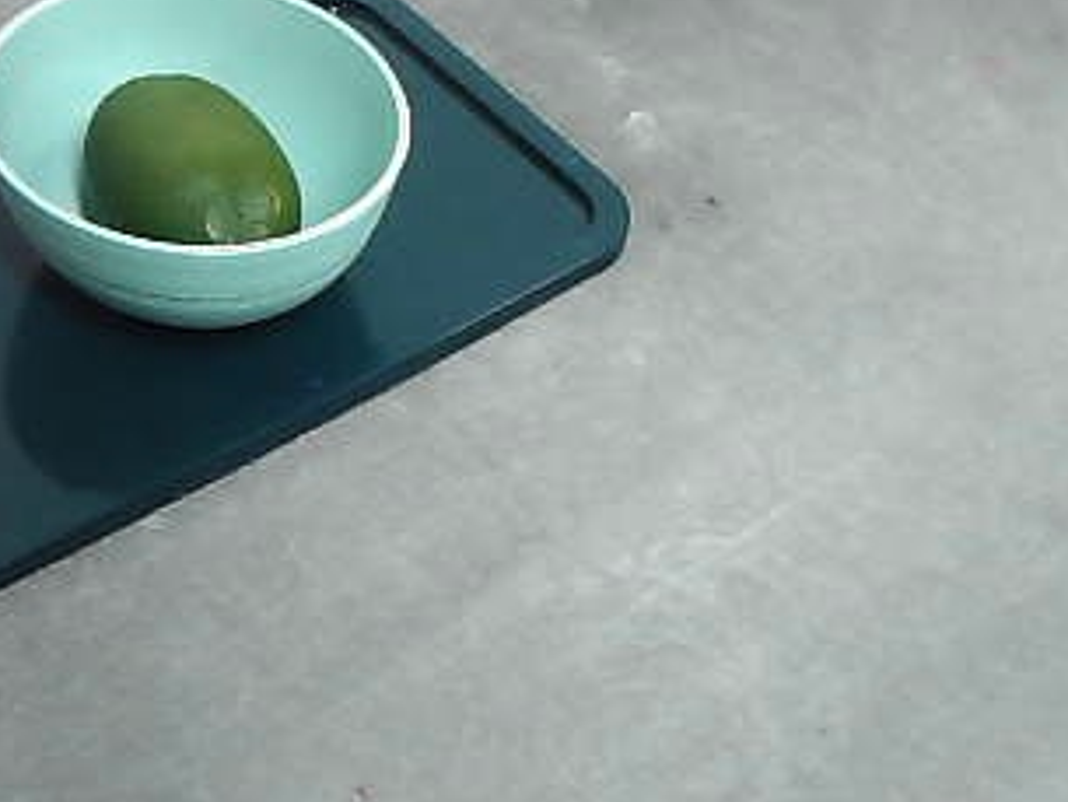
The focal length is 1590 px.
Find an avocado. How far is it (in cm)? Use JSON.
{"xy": [183, 166], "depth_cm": 45.8}
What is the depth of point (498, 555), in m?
0.447
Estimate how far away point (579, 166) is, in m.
0.547
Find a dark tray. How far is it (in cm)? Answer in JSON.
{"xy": [36, 418], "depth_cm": 44.8}
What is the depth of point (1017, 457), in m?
0.501
